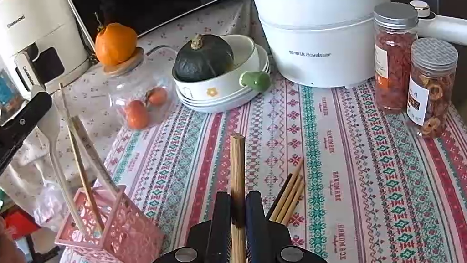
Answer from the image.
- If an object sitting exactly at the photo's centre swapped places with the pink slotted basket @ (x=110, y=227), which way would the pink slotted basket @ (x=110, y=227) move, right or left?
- Right.
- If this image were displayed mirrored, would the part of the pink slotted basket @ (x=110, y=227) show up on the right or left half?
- Right.
